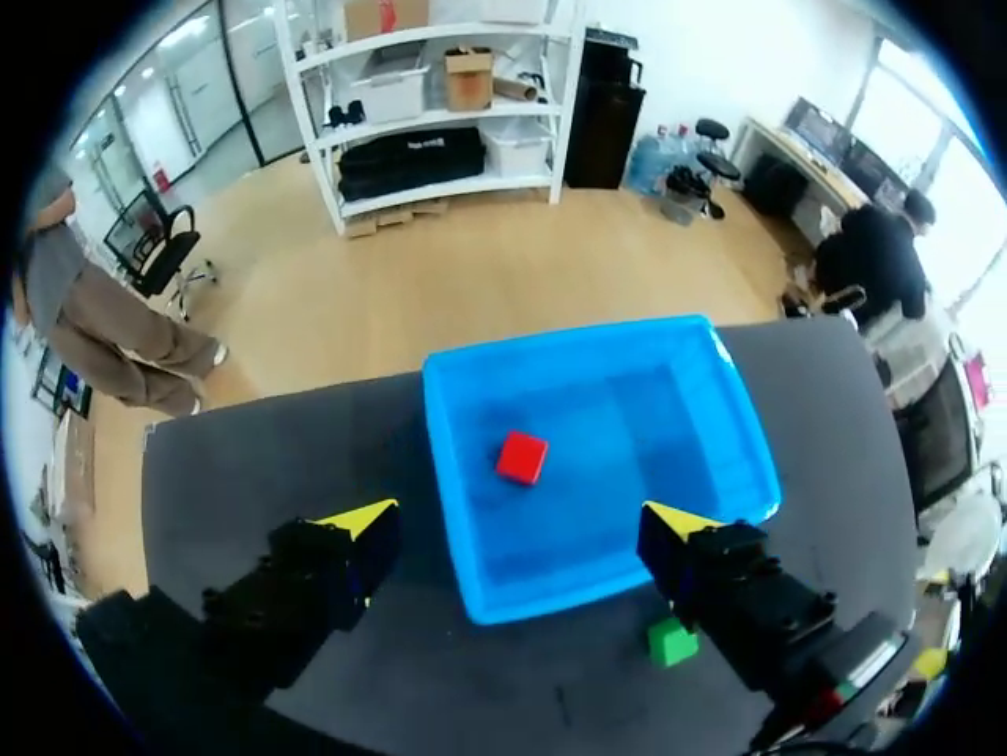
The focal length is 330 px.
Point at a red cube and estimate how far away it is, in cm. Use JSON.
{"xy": [521, 457], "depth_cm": 22.1}
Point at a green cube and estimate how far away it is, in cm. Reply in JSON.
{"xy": [671, 641], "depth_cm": 16.8}
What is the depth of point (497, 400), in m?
0.261
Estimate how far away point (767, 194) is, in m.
1.634
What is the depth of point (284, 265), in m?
1.283
